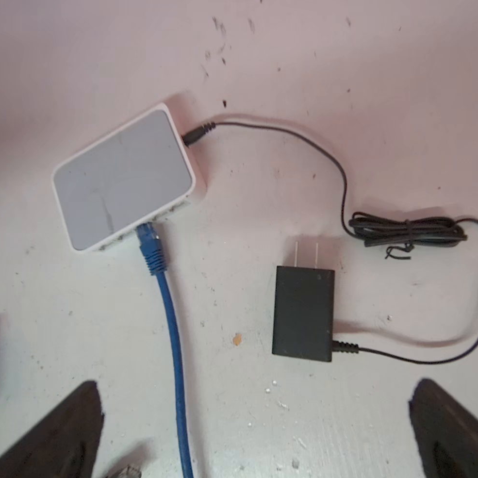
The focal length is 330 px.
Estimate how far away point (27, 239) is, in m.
0.270
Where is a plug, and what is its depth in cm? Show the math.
Pixel: (304, 297)
Opposite edges: (274, 299), (333, 303)
Apparent size = sqrt((333 - 274)^2 + (303 - 299)^2) = 59 px
Physical size: about 3.4 cm
Depth = focal length * physical size / apparent size = 330 * 3.4 / 59 = 19.0 cm
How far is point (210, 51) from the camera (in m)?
0.263
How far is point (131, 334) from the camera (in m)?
0.237
